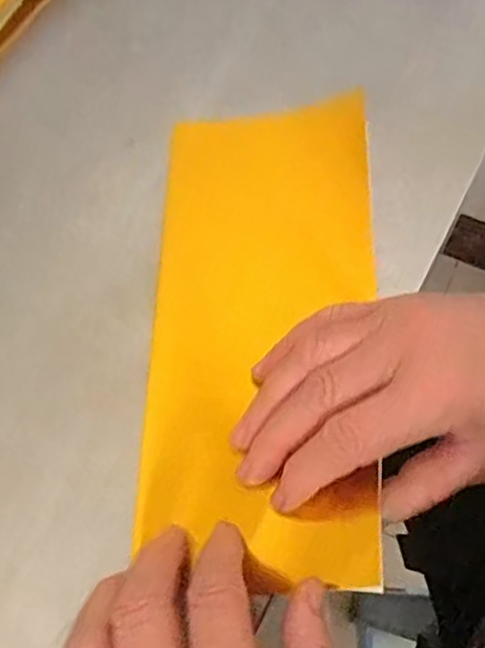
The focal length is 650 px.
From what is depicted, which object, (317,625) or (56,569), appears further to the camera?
(56,569)

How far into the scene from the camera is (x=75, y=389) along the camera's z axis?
310 mm

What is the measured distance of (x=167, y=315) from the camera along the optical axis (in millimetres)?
322

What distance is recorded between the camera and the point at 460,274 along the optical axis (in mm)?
1201

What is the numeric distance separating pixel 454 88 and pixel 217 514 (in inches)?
10.52

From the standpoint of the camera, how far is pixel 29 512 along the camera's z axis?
286 mm

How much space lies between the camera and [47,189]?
14.32 inches

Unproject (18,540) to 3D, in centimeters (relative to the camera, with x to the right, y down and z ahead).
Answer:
(-9.8, 9.5, 28.1)

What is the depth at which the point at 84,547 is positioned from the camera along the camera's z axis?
0.275 meters

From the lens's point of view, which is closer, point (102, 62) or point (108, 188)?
point (108, 188)

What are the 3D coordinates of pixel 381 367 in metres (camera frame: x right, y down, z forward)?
(0.055, 0.017, 0.252)

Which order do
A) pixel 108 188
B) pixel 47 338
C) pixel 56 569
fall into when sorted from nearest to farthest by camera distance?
pixel 56 569
pixel 47 338
pixel 108 188

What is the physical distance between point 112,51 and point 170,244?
0.490 feet

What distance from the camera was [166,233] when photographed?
0.342 m

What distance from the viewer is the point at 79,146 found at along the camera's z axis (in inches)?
14.80

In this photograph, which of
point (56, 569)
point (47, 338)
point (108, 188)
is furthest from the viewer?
point (108, 188)

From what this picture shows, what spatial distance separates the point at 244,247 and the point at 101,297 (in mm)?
76

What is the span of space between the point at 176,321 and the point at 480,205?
870mm

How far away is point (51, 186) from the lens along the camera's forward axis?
0.365 m

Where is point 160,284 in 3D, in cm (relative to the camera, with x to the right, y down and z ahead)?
(-4.1, -2.0, 32.9)

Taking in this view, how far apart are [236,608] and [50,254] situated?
206mm

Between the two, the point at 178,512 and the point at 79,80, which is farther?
the point at 79,80

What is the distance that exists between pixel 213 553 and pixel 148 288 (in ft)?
0.458
